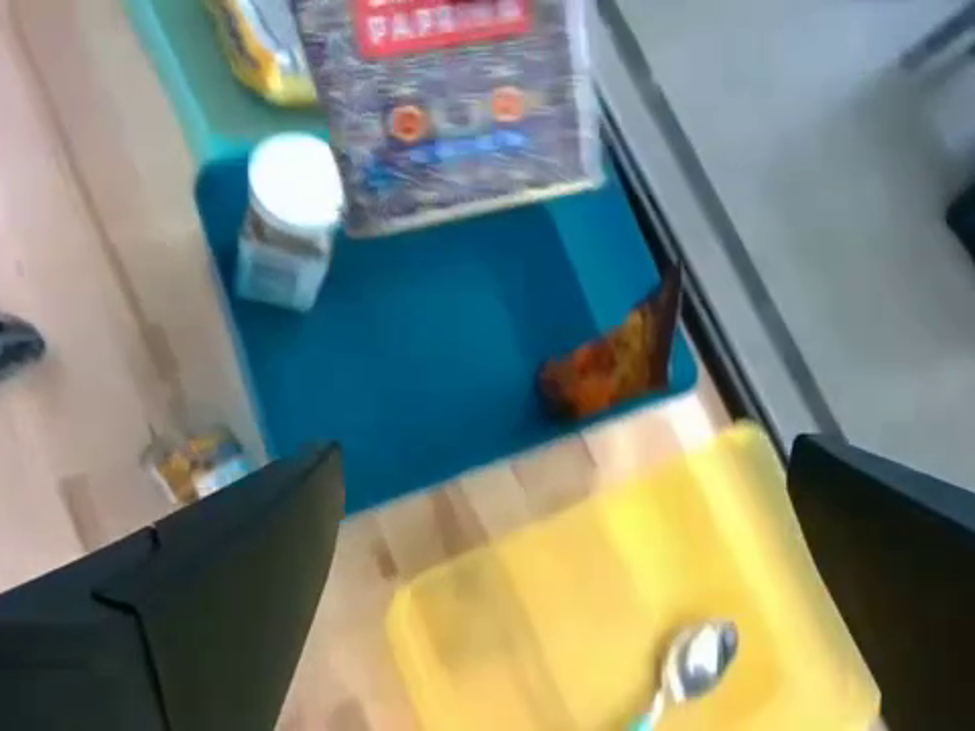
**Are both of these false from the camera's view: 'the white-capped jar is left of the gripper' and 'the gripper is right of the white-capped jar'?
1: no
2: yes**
1

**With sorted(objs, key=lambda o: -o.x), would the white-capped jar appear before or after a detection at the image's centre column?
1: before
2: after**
2

